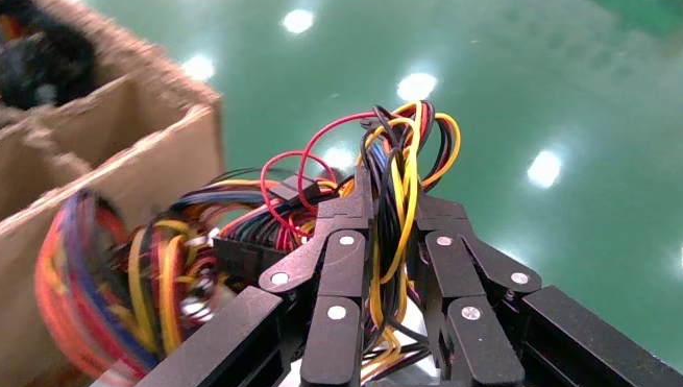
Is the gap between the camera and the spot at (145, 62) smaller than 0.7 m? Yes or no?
Yes.
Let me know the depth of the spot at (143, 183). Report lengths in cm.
~33.0 cm.
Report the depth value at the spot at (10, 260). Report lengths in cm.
~26.7 cm.
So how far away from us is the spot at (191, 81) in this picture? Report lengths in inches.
~14.7 in.
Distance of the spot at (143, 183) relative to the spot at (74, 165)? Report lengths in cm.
~4.7 cm.
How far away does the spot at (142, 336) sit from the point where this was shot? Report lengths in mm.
~238 mm.
